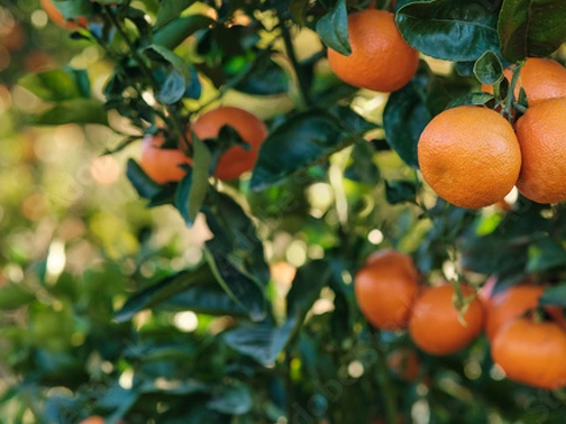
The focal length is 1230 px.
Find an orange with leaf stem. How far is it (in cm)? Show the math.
Location: (445, 320)
Opposite edges: (411, 335), (481, 304)
Size in the image = √((481 - 411)² + (335 - 304)²) = 77 px
True size ≈ 6.4 cm
Depth = focal length · true size / size in the image = 1230 · 6.4 / 77 = 102.2 cm
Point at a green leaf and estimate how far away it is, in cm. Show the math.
Location: (304, 144)
Opposite edges: (252, 175), (357, 114)
Size in the image = √((357 - 252)² + (175 - 114)²) = 121 px
True size ≈ 9.0 cm
Depth = focal length · true size / size in the image = 1230 · 9.0 / 121 = 91.5 cm
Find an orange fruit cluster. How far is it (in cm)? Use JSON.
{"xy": [462, 326], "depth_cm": 102.5}
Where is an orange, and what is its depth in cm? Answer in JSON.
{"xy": [563, 149], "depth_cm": 74.4}
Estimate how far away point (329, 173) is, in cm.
113.5
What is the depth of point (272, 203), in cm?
116.6
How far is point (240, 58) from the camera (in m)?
1.046
